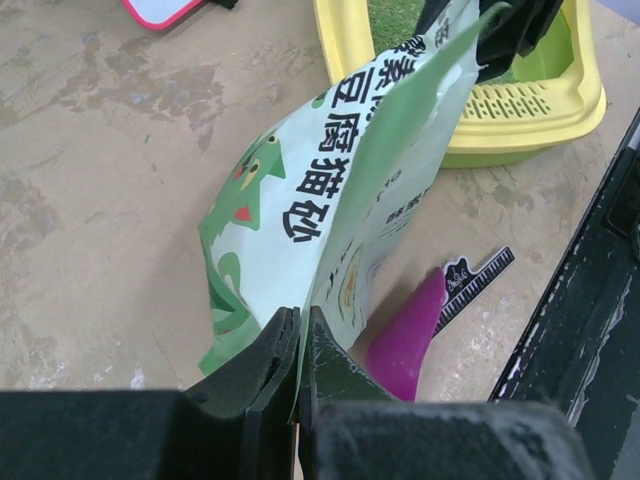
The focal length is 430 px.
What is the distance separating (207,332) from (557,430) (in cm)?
36.6

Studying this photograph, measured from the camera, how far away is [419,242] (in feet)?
1.426

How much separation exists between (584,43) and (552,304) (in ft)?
0.845

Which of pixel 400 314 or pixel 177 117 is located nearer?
pixel 400 314

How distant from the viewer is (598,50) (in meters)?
0.589

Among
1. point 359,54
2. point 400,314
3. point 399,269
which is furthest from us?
point 399,269

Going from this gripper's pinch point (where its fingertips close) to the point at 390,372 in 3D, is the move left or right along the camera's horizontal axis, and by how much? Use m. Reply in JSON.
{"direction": "right", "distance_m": 0.061}

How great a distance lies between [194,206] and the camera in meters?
0.418

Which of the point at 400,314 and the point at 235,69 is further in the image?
the point at 235,69

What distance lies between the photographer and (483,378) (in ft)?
1.270

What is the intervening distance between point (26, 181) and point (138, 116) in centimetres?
12.3

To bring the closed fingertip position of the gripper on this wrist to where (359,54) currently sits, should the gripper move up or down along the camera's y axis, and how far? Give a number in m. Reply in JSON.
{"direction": "up", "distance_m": 0.192}

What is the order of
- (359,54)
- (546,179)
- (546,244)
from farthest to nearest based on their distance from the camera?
(546,179) > (546,244) > (359,54)

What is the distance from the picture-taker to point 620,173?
500mm

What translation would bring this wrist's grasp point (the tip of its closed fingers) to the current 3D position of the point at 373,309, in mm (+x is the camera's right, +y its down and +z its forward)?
(56, 38, 251)

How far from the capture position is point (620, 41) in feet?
1.981

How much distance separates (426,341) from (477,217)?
0.182 m

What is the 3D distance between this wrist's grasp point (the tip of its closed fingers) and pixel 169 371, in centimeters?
25.4

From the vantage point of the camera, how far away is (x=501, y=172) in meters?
0.483

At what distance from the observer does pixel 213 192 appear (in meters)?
0.427

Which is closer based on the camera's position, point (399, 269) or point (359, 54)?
point (359, 54)

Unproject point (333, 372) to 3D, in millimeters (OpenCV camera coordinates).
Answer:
(3, 27, 87)

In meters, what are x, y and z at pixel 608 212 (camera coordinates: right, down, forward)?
(0.320, -0.030, 0.470)

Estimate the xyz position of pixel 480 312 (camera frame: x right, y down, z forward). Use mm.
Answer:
(155, 70, 412)

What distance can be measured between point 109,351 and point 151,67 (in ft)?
1.015

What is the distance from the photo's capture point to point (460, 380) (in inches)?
15.11

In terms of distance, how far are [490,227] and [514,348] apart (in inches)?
4.94
